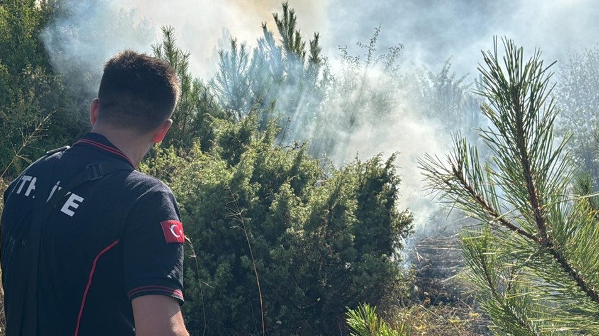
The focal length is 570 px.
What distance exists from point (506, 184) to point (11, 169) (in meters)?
7.19

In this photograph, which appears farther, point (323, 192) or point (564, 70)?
point (564, 70)

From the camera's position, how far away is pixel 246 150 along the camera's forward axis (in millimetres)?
5108

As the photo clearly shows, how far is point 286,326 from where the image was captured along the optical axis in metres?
4.25

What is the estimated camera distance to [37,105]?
790 centimetres

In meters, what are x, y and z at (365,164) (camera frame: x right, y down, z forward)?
(0.57, -0.03, 5.01)

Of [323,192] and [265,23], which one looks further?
[265,23]

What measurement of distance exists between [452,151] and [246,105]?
718cm

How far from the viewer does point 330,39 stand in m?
24.3

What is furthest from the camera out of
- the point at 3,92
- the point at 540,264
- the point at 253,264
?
the point at 3,92

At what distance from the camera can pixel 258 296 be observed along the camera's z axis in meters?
4.27

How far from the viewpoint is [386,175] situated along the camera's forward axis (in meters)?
4.88

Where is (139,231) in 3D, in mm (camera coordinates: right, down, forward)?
(-495, 197, 1739)

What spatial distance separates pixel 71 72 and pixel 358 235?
19.8 feet

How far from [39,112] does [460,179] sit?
7.44 meters

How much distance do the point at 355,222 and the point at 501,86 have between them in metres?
3.30

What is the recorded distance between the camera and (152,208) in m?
1.77

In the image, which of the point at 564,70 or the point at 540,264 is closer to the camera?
the point at 540,264

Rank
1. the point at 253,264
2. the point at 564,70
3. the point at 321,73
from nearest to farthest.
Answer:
the point at 253,264, the point at 321,73, the point at 564,70

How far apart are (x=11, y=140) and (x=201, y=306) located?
4.93m

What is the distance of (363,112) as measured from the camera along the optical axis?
9.42 meters

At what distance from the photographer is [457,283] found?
19.0 feet

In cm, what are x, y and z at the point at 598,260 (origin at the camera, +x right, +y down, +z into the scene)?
(79, 25, 153)
